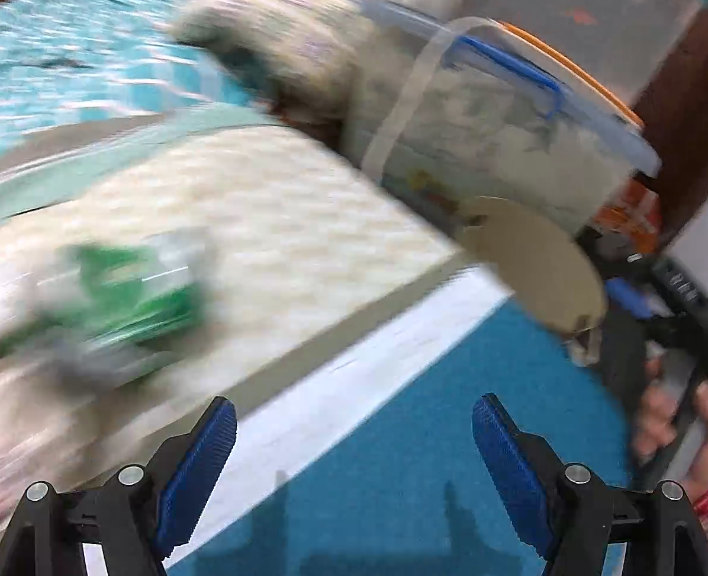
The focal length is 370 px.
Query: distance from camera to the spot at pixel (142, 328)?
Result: 17.0 centimetres
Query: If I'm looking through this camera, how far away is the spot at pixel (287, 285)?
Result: 26.7 centimetres
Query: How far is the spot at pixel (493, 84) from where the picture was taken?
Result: 39.4 centimetres
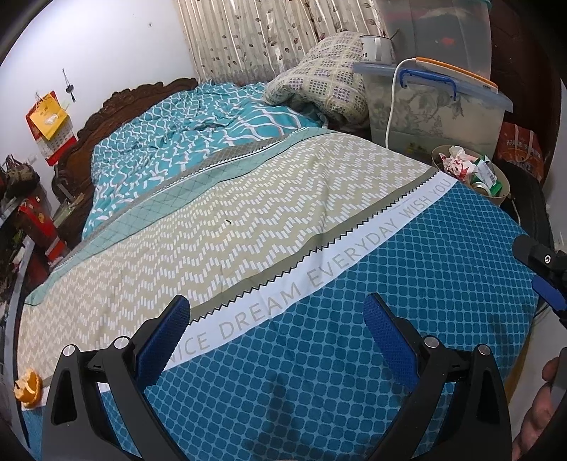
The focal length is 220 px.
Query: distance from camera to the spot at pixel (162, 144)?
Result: 111.5 centimetres
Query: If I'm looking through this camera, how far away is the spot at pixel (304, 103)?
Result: 72.5 centimetres
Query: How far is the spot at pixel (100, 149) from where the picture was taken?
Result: 132.4 centimetres
